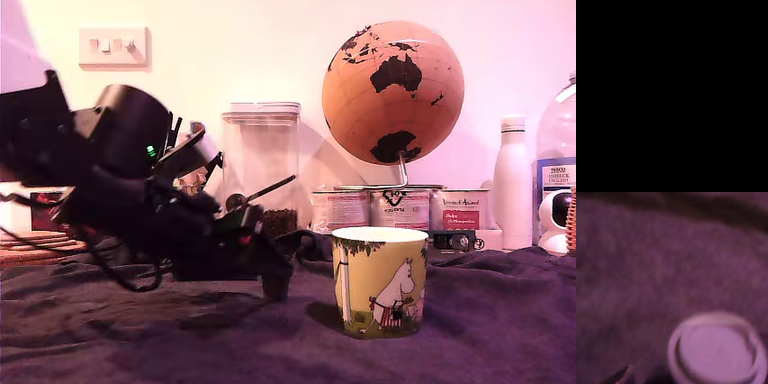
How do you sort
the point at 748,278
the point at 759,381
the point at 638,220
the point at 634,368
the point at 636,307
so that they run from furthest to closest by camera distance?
the point at 638,220
the point at 748,278
the point at 636,307
the point at 634,368
the point at 759,381

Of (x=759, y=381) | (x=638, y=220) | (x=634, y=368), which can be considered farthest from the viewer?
(x=638, y=220)

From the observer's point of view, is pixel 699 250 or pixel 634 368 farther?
pixel 699 250

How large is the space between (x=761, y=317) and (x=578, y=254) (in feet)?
0.337

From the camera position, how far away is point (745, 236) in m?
0.232

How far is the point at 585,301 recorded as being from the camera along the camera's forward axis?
18.2 centimetres

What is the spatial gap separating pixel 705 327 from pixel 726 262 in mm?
90

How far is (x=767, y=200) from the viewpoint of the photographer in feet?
0.753

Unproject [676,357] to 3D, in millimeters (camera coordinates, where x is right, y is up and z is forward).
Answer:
(2, -24, 125)

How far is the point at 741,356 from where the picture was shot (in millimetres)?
124

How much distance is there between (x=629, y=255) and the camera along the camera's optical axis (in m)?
0.207

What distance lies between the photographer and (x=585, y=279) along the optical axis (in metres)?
0.191

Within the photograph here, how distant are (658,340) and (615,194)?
0.108 meters

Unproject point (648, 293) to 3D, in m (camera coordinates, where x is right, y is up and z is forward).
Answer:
(-0.012, -0.003, 0.191)

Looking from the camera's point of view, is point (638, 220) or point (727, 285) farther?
point (638, 220)

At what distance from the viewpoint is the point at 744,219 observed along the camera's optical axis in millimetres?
233

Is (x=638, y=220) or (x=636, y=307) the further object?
(x=638, y=220)

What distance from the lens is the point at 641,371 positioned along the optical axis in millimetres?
160

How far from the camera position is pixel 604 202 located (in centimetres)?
23.4

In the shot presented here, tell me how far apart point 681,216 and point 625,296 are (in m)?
0.076

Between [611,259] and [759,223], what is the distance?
0.098 meters

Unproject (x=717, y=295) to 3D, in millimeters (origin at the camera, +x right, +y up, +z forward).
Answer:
(24, -4, 196)
